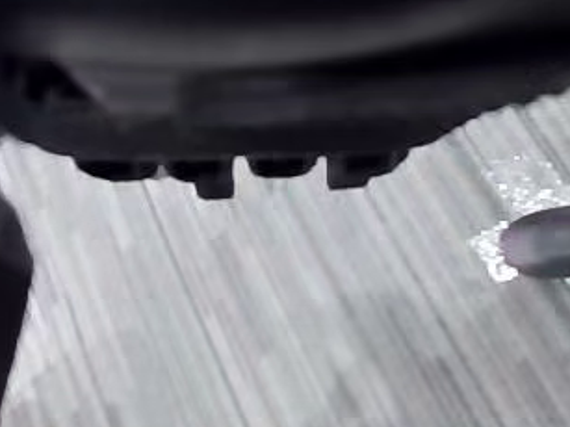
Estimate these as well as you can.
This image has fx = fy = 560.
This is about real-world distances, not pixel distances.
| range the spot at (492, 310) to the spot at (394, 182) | 19.3cm |
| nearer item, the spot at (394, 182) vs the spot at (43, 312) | the spot at (394, 182) |
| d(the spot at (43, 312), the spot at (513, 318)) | 86.1cm |
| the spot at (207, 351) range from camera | 88.8cm |
